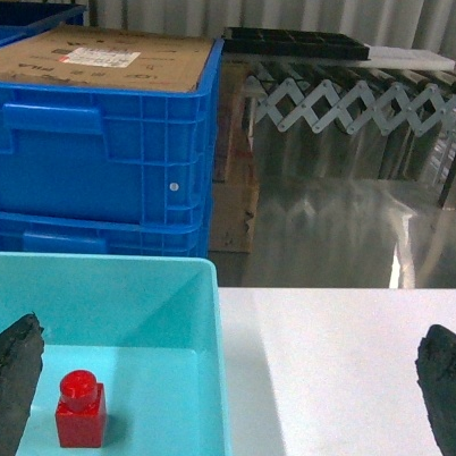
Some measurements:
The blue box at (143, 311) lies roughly 32.4 centimeters from the fingertips.
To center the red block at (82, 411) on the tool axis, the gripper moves 8.9 centimeters to the left and 20.9 centimeters down.
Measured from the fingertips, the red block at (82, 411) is 26.8 centimeters away.
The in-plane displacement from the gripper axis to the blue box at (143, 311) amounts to 5.5 centimeters to the left and 20.3 centimeters down.
